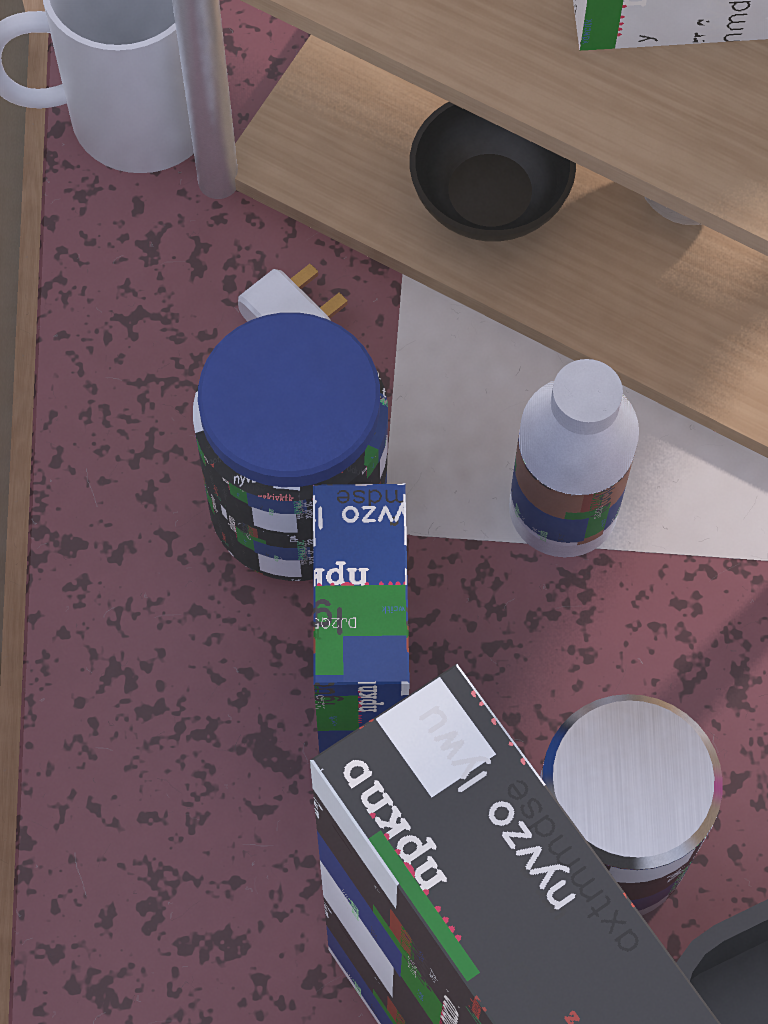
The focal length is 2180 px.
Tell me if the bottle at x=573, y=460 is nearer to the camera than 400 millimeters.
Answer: nope
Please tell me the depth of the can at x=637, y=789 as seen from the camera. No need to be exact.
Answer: about 890 millimeters
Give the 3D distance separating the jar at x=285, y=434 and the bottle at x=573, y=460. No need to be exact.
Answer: about 127 millimeters
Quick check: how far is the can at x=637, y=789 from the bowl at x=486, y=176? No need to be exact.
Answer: about 362 millimeters
